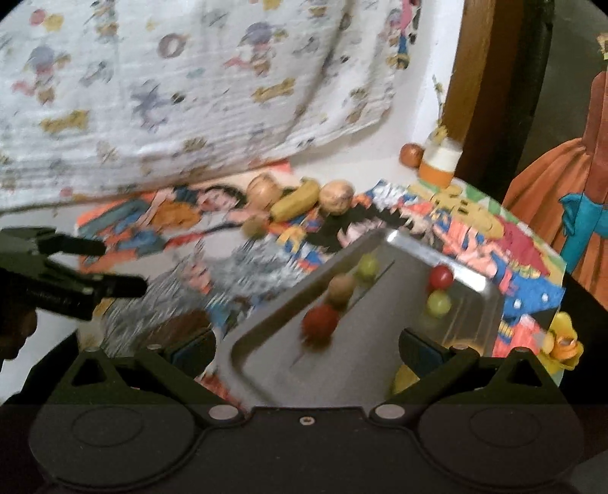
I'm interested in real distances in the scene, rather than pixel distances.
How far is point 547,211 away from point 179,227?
86.6cm

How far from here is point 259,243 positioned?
339 mm

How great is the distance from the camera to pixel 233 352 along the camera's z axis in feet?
0.709

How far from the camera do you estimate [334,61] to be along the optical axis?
1.324 ft

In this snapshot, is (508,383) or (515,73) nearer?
(508,383)

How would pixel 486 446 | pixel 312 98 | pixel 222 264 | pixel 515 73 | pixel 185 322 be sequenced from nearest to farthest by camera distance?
1. pixel 486 446
2. pixel 185 322
3. pixel 222 264
4. pixel 312 98
5. pixel 515 73

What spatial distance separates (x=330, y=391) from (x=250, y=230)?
21.0cm

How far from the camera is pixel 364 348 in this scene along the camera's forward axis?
24.7 cm

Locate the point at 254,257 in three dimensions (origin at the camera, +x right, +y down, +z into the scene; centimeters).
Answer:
(-6.0, -0.5, 32.0)

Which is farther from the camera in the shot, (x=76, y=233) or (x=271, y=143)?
(x=271, y=143)

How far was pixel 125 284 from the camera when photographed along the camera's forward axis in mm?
195

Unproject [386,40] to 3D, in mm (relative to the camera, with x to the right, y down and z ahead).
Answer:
(151, -417, 400)

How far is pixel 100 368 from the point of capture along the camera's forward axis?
0.060m

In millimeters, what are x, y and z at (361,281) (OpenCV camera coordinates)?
(61, 21, 314)

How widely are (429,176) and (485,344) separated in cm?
42.2

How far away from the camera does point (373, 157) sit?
618 mm

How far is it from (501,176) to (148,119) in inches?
34.13

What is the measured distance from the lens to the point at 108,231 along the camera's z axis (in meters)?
0.319

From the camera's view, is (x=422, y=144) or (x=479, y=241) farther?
(x=422, y=144)

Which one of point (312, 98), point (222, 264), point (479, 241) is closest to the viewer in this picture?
point (222, 264)

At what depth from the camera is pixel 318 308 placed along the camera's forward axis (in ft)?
0.805

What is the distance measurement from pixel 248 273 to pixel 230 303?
4.7 cm
